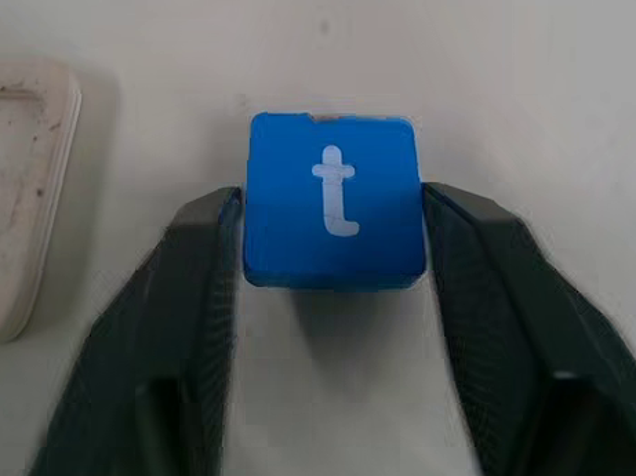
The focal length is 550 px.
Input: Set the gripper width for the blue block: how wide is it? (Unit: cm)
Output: 3.2
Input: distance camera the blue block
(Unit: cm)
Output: 9.9
